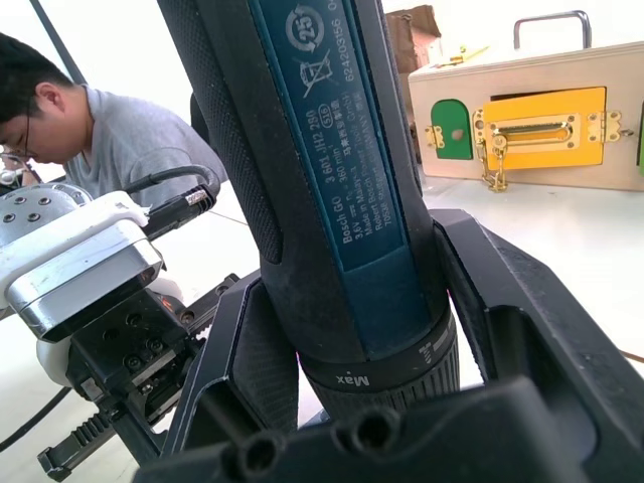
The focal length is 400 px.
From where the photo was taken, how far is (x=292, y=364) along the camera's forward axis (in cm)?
8.4

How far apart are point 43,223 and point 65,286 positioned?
45mm

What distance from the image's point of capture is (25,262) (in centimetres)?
12.0

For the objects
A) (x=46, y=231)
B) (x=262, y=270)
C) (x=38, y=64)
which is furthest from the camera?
(x=38, y=64)

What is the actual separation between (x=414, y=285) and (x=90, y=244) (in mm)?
104

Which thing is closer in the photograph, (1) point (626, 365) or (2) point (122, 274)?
(1) point (626, 365)

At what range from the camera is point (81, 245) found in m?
0.125

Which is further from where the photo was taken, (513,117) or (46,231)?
(513,117)

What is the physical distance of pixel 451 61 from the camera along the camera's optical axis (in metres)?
0.444

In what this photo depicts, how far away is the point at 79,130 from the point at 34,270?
86.7cm

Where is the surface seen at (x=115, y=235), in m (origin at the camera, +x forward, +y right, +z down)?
(0.129, -0.067, -0.001)

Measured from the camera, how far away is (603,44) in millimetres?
320

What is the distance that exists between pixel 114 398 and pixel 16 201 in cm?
8.8

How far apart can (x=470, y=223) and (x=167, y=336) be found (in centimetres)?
11.3

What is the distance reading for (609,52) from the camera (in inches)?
12.53

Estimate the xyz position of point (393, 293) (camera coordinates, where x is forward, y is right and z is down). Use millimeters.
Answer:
(72, 13, 10)

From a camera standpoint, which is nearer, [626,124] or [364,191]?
[364,191]

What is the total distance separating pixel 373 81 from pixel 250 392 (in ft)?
0.174

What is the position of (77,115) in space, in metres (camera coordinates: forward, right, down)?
(0.832, -0.509, -0.256)

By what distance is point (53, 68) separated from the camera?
0.823 m

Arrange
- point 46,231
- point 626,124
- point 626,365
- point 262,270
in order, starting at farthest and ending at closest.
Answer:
point 626,124, point 46,231, point 262,270, point 626,365

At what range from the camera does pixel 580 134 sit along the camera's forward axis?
355 mm

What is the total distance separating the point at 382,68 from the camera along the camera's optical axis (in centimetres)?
6.2
